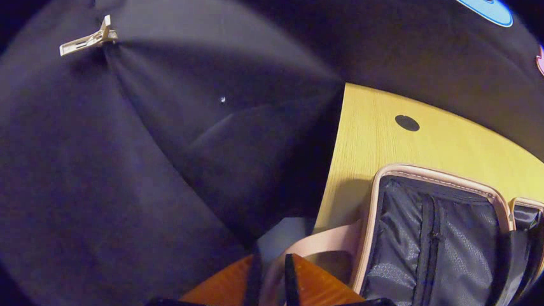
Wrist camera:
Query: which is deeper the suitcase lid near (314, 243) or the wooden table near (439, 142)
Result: That would be the wooden table.
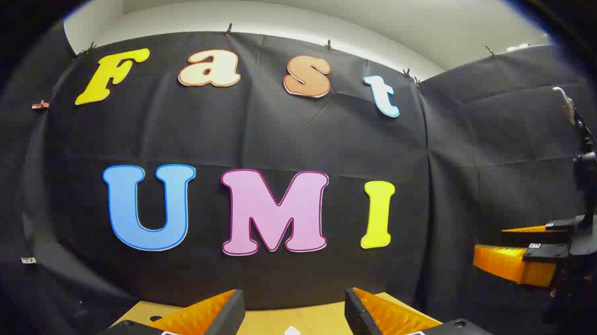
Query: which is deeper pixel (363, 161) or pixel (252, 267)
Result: That would be pixel (363, 161).
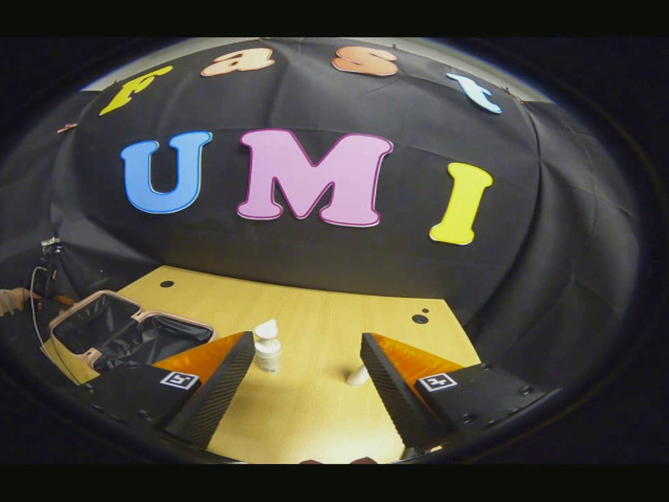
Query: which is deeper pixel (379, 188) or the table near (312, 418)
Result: That would be pixel (379, 188).
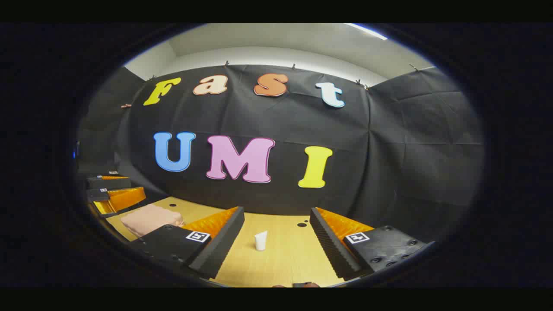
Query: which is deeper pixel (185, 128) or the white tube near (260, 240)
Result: That would be pixel (185, 128).
